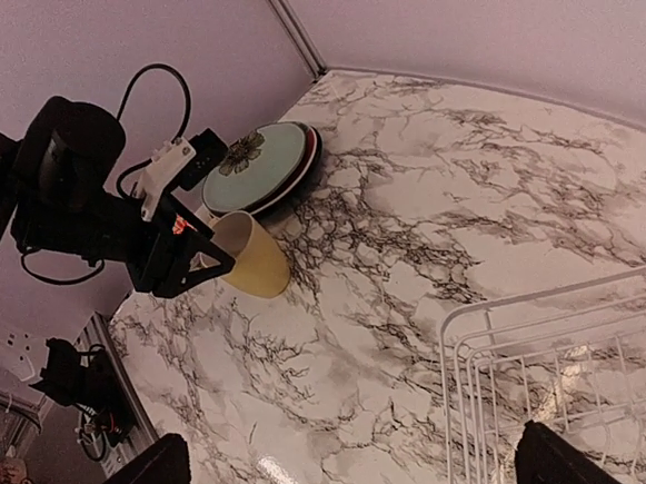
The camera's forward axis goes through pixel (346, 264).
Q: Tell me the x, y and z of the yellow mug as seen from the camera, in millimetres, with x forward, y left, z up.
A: 442, 101, -11
